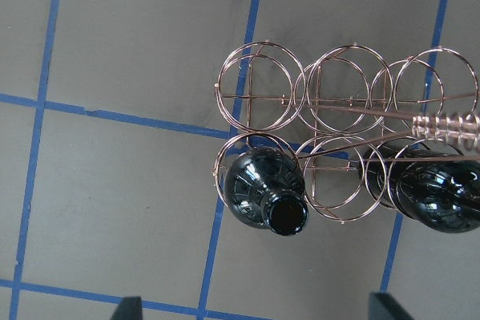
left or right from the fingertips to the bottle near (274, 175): right
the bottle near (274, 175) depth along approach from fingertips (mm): 149
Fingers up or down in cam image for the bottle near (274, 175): up
